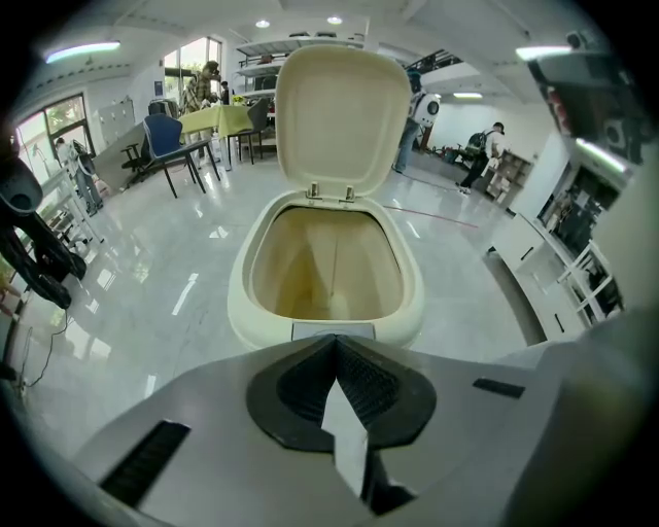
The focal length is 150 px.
camera to point (411, 187) distance pls
I need it in m. Number only.
1.656
I need to know which of point (216, 273) and point (385, 185) is farther from the camera.
point (385, 185)
Does point (457, 245) appear deeper in the image than point (354, 209)? (yes/no)
yes
how far apart point (457, 245) and point (411, 187)
I need it in m. Number only.
1.047
Need depth of point (404, 231) from the camera. I need it in m. Number only.
0.969
Tell me the distance between the camera and point (455, 320). I need it in m. Number only.
0.557
Distance from point (385, 185) to point (455, 320) in m? Number only.
1.465
